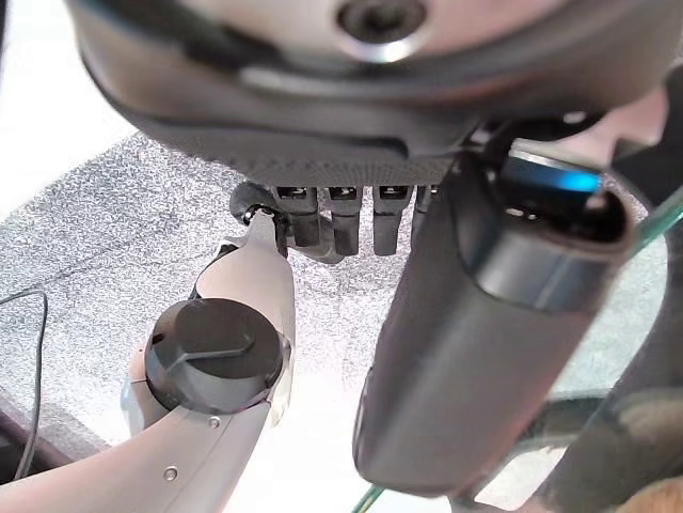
Give me the range from the camera to pixel x=232, y=139. Use cm. Answer in a sentence. Answer: The distance from the camera to pixel x=232, y=139 is 6.5 centimetres.
How far off is pixel x=588, y=320 from whoever took this picture, in cm? Answer in a sentence. Answer: Measured from the camera, pixel x=588, y=320 is 4.4 centimetres away.
What is the distance between the camera and pixel x=330, y=82, in cm? Answer in a sentence. Answer: Pixel x=330, y=82 lies at roughly 5.0 centimetres from the camera.
How far is pixel x=232, y=139 from pixel x=330, y=82, in cm? Answer in a sentence. Answer: Between pixel x=232, y=139 and pixel x=330, y=82, the distance is 2.6 centimetres.
What's the distance from my viewpoint to pixel x=241, y=314, in cm? Answer in a sentence. Answer: Pixel x=241, y=314 sits 24.5 centimetres from the camera.
From the camera's viewpoint, is pixel x=353, y=238 closer in than pixel x=176, y=265? Answer: Yes.
how far is it pixel x=353, y=238 to pixel x=588, y=320
Use cm. Answer in a sentence. Answer: The distance of pixel x=353, y=238 from pixel x=588, y=320 is about 14.8 centimetres.
is the camera less than 2.6 centimetres away from pixel x=553, y=25 Answer: No.
